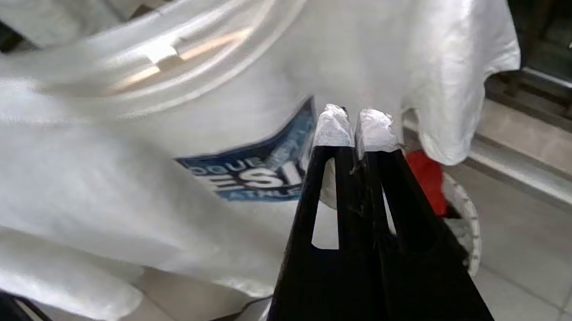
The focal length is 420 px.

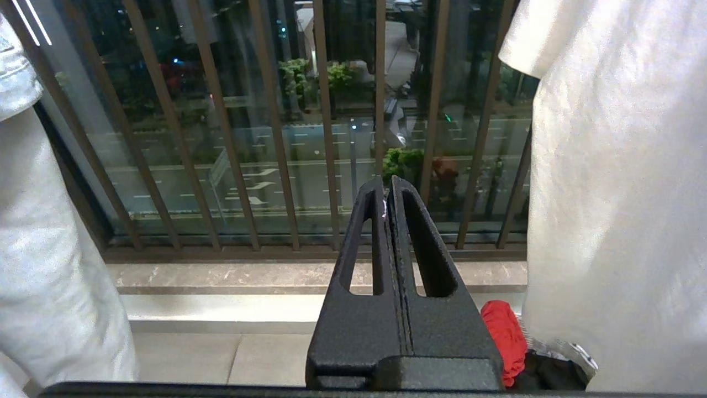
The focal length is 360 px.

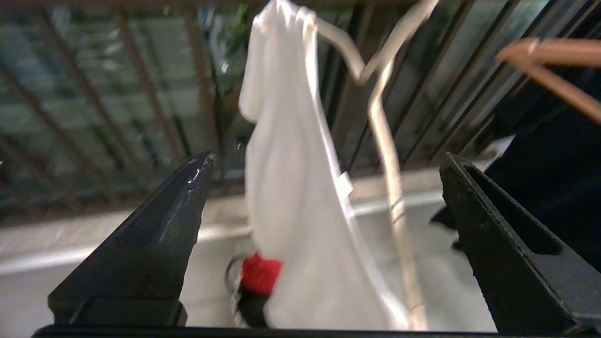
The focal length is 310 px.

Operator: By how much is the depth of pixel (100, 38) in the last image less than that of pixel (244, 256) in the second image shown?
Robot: 53.8cm
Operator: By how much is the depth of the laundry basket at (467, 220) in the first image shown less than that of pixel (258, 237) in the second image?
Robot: 30.6cm
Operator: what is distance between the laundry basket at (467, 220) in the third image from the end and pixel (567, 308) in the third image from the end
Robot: 41.0cm
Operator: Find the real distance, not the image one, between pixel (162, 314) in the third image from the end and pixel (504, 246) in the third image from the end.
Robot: 103.5cm
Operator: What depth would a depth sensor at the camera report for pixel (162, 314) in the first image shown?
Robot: 137.8cm
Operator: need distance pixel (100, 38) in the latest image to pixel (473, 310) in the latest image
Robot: 167.6cm
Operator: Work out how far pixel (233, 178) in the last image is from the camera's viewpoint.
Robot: 121.4cm
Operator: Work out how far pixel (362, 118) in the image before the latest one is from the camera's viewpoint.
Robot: 93.9cm
